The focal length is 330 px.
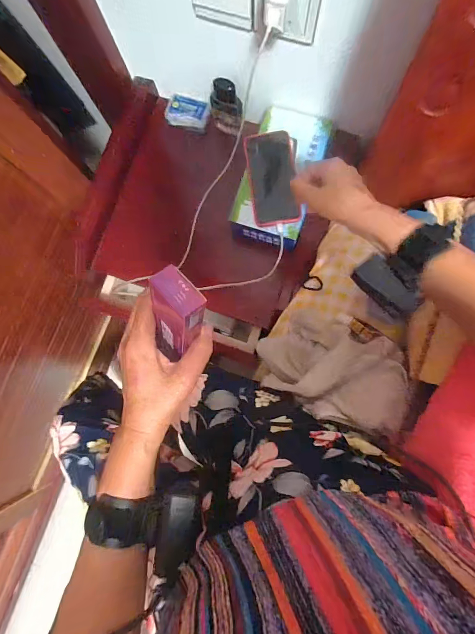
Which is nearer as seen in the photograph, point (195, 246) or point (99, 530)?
point (99, 530)

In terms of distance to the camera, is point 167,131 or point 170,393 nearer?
point 170,393

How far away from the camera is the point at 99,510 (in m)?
0.28

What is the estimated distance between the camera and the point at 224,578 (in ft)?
0.94

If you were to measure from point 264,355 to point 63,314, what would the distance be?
460mm

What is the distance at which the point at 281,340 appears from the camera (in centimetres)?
50.9

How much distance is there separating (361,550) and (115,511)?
0.19 meters

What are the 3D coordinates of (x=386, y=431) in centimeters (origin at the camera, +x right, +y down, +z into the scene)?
(19.0, 14.6, 42.5)

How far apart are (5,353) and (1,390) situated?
0.08m

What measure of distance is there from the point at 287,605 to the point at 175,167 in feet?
2.47

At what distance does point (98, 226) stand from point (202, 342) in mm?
474

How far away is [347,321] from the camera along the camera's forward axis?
48.2cm

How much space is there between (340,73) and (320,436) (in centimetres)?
56.7

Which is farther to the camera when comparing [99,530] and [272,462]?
[272,462]

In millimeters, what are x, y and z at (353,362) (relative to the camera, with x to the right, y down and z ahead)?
(154, 61, 442)

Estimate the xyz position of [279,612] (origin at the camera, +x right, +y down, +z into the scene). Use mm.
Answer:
(29, 202, 230)

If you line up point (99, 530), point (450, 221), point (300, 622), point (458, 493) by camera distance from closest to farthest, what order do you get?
point (300, 622), point (99, 530), point (458, 493), point (450, 221)

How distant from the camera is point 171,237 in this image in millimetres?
785

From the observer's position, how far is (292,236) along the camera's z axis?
1.864 ft

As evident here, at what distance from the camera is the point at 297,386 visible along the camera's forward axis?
446mm

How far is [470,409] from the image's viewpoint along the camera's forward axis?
1.172 feet

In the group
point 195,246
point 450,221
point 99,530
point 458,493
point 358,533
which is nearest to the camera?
point 358,533

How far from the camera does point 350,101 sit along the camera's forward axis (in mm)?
569
